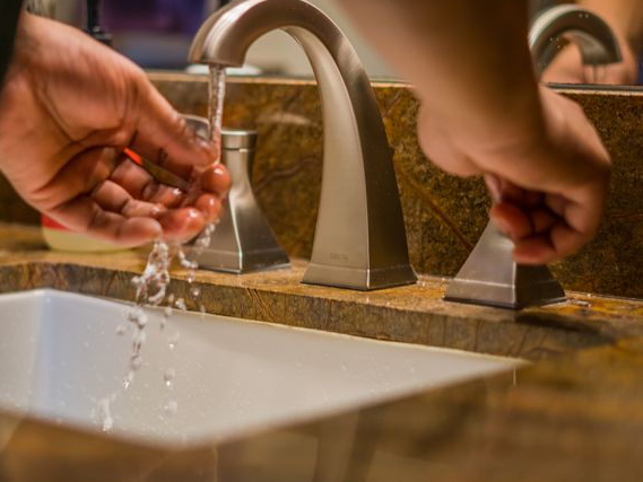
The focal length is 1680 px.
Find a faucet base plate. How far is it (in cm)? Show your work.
Position in the image: (359, 277)
Endpoints: (304, 275), (417, 278)
Span in the image = sqrt((417 - 304)**2 + (278 - 275)**2) = 113 px
Physical span ~ 5.8 cm
Depth = focal length * physical span / span in the image = 1680 * 5.8 / 113 = 86.2 cm
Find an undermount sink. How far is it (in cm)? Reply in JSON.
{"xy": [184, 352], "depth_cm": 89.3}
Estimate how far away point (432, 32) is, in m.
0.555
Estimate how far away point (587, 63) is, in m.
0.885
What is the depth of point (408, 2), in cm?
54.8
